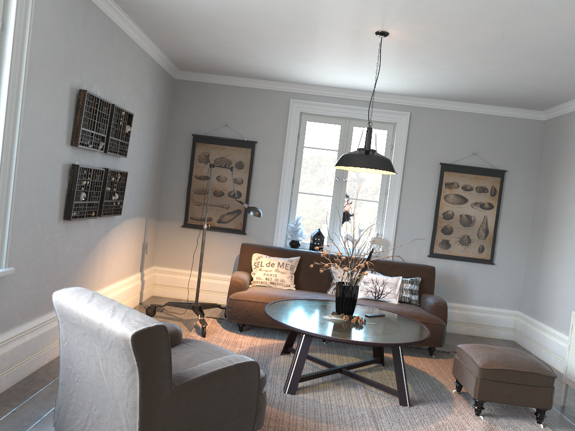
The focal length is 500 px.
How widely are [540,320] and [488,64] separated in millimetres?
2900

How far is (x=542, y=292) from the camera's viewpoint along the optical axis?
5.50 meters

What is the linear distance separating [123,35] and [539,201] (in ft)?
15.8

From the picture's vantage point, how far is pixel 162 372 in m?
2.11

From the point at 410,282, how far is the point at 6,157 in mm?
3901

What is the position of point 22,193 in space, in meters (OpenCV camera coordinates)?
(-1.63, -0.11, 3.07)

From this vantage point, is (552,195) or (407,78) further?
(552,195)

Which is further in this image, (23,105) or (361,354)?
(361,354)

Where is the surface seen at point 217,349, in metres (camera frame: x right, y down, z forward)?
(-0.41, 0.80, 2.91)

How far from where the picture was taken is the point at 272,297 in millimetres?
4783

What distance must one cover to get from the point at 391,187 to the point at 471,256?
126 cm

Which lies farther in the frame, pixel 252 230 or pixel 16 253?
pixel 252 230

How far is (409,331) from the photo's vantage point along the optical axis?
376cm

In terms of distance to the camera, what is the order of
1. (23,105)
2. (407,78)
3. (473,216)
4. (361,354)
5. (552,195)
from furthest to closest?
(473,216) → (552,195) → (407,78) → (361,354) → (23,105)

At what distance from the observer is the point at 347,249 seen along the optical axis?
6068 millimetres

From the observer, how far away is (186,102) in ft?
19.8

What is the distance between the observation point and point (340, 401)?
3468mm

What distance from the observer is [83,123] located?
3.64 metres

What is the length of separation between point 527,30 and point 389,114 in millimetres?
2516

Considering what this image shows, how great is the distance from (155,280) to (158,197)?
1.01 meters

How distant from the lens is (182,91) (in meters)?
6.04

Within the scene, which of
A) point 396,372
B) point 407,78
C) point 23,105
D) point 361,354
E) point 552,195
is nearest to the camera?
point 23,105

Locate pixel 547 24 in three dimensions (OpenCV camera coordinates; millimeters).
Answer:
(1748, -1258, 3344)
